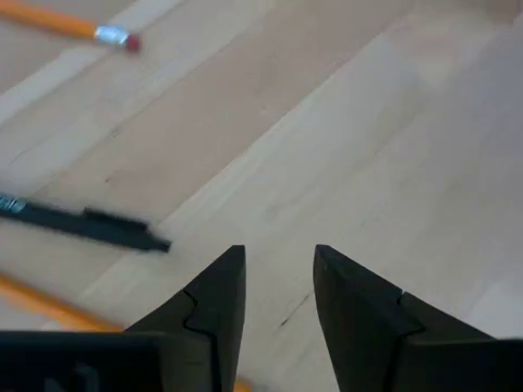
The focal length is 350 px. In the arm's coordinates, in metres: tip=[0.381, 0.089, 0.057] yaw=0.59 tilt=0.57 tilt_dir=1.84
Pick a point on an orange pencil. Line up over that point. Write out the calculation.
Orange pencil: at (5, 288)
Spot straight below the gripper: (234, 262)
Gap right in the picture ≈ -0.097 m
Gap up in the picture ≈ -0.011 m
Picture right, in the arm's axes = (cos(yaw), sin(yaw)) = (cos(0.59), sin(0.59)) = (0.831, 0.556)
Picture up, in the arm's axes = (-sin(yaw), cos(yaw)) = (-0.556, 0.831)
Move = gap right × picture right + gap up × picture up = -0.097 × (0.831, 0.556) + (-0.011) × (-0.556, 0.831) = (-0.074, -0.063) m
Target = tip + move = (0.381, 0.089) + (-0.074, -0.063) = (0.307, 0.026) m
Distance to move = √((-0.074)² + (-0.063)²) = 0.097 m
Already lined up (within 0.02 m)? 0.097 ≥ 0.02, so no
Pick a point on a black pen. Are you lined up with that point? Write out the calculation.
Black pen: at (28, 207)
Spot straight below the gripper: (234, 262)
Gap right in the picture ≈ -0.090 m
Gap up in the picture ≈ 0.023 m
Picture right, in the arm's axes = (cos(yaw), sin(yaw)) = (cos(0.59), sin(0.59)) = (0.831, 0.556)
Picture up, in the arm's axes = (-sin(yaw), cos(yaw)) = (-0.556, 0.831)
Move = gap right × picture right + gap up × picture up = -0.090 × (0.831, 0.556) + 0.023 × (-0.556, 0.831) = (-0.088, -0.031) m
Target = tip + move = (0.381, 0.089) + (-0.088, -0.031) = (0.293, 0.058) m
Distance to move = √((-0.088)² + (-0.031)²) = 0.093 m
Lined up (within 0.02 m)? 0.093 ≥ 0.02, so no
